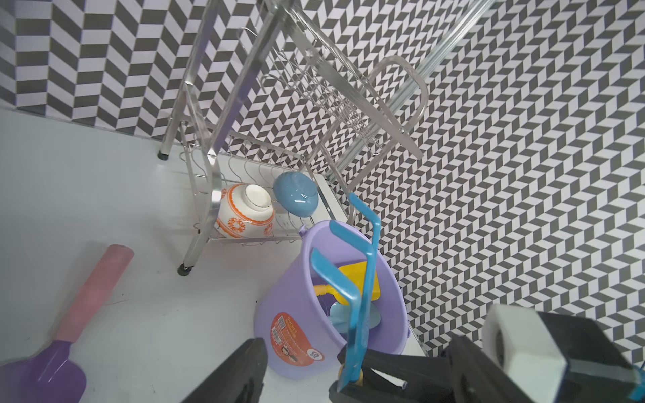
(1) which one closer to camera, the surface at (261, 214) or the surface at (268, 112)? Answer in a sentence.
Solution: In the comparison between the surface at (261, 214) and the surface at (268, 112), the closer to the camera is the surface at (261, 214).
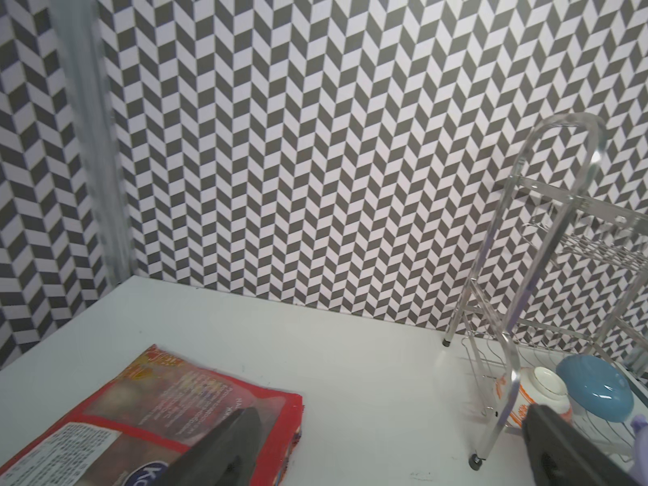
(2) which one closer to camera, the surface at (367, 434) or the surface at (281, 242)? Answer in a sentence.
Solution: In the comparison between the surface at (367, 434) and the surface at (281, 242), the closer to the camera is the surface at (367, 434).
